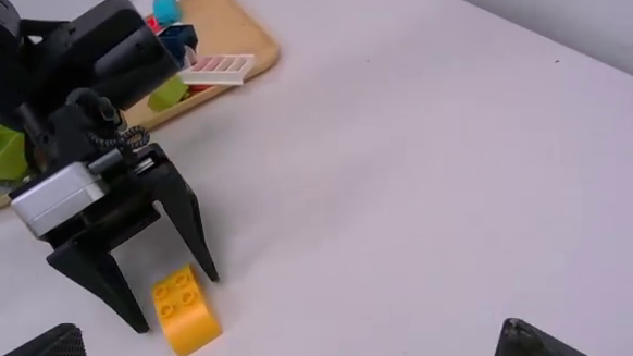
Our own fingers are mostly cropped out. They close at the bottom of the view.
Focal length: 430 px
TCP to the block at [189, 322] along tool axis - 13.9 cm
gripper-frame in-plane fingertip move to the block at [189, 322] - Left by 6.4 cm and down by 12.5 cm
